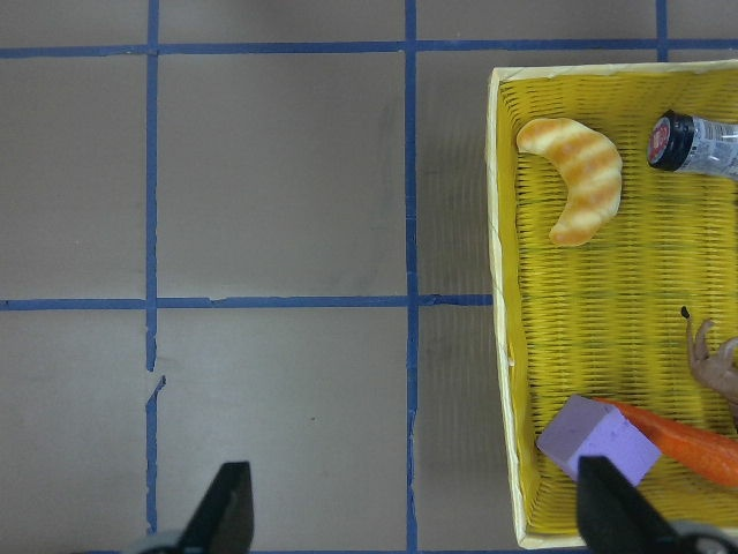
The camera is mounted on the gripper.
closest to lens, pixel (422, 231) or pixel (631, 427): Pixel (631, 427)
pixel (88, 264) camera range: 502 mm
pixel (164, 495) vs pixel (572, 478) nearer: Pixel (572, 478)
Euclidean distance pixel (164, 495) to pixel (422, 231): 347 mm
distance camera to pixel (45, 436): 505 mm
